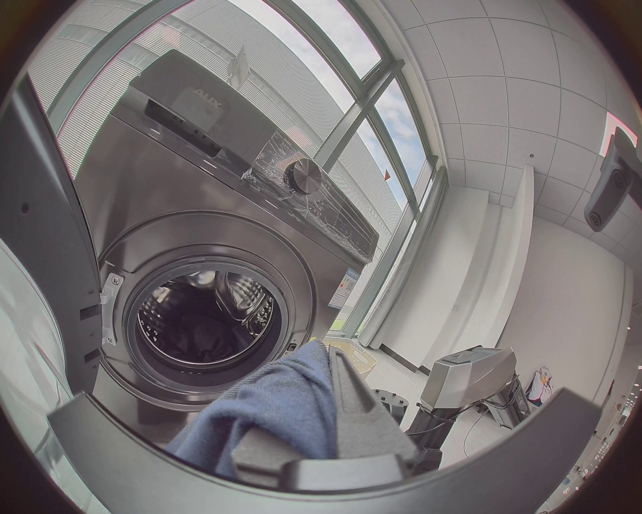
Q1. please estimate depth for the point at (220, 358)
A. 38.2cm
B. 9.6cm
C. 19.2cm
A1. A

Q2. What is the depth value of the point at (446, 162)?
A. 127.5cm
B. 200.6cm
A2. B

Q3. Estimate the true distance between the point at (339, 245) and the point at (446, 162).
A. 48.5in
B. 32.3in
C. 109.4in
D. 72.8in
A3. C

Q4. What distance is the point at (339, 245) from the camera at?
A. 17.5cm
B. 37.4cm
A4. B

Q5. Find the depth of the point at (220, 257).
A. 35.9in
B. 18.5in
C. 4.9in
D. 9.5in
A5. D

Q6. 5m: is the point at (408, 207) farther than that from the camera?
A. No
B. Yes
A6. A

